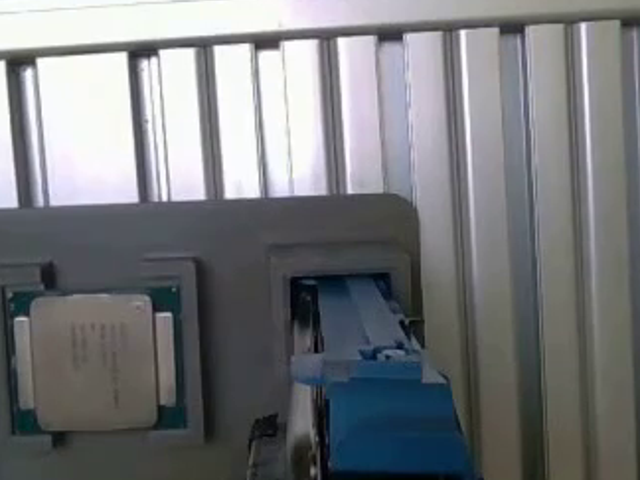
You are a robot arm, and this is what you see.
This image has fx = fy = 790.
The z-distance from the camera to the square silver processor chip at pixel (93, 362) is 0.241 meters.
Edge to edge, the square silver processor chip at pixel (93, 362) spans 0.038 meters.
